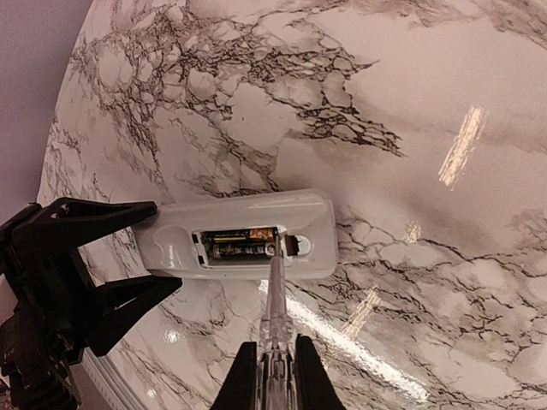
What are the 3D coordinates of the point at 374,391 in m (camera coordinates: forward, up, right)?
(0.159, -0.121, 0.066)

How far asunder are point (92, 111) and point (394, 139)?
36.7cm

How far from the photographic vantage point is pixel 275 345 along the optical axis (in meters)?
0.087

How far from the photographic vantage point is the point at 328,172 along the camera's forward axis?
17.3 cm

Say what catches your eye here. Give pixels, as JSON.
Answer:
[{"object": "clear-handled screwdriver", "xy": [276, 299]}]

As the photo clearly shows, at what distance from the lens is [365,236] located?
0.535 ft

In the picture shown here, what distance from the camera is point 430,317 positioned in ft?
0.470

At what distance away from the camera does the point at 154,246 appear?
175 mm

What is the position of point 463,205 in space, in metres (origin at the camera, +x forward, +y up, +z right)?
(0.135, 0.000, 0.101)

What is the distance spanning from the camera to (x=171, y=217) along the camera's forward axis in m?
0.168

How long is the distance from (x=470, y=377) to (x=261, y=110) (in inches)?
8.66

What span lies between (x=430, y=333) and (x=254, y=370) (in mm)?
121

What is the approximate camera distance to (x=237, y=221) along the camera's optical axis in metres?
0.154

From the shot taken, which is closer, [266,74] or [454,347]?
[454,347]

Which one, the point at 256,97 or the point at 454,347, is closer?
the point at 454,347

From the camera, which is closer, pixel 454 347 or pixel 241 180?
pixel 454 347

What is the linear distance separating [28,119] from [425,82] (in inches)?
24.95

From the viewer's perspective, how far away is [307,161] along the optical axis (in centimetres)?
18.0
